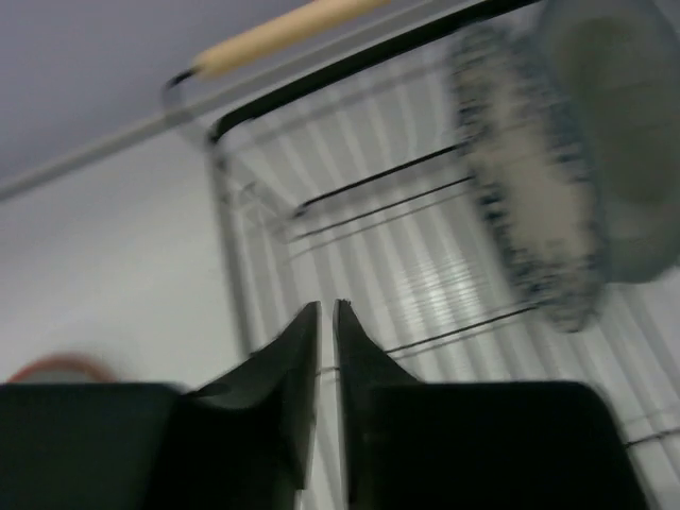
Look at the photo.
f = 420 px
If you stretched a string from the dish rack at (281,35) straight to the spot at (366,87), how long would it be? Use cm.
22.4

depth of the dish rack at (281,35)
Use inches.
10.5

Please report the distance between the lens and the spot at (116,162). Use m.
0.538

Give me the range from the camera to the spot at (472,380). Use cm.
35.5

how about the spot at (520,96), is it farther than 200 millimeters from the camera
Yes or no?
yes

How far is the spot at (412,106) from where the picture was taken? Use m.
0.451

